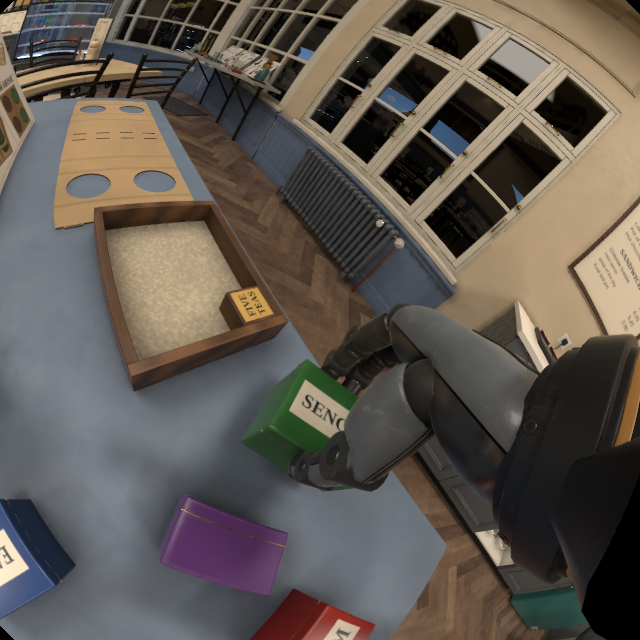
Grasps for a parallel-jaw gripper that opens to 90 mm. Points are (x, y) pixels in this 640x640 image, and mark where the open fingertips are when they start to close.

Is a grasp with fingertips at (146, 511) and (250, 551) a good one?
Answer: No

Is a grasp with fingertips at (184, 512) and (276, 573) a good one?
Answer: No

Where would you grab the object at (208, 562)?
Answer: [[203, 583], [234, 501]]

